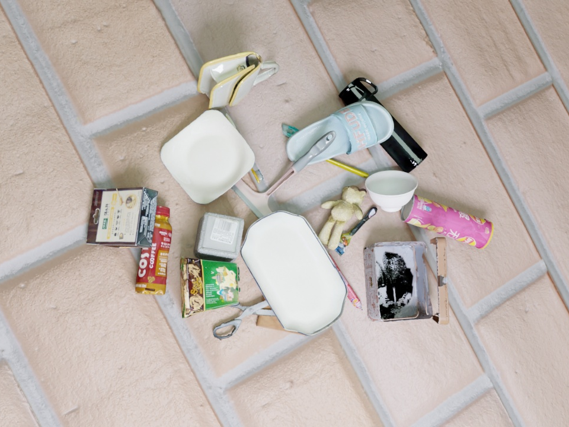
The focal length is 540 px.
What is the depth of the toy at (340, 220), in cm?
120.3
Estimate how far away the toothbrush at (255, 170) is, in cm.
115.2
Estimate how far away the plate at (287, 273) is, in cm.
113.5
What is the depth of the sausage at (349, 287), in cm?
120.4
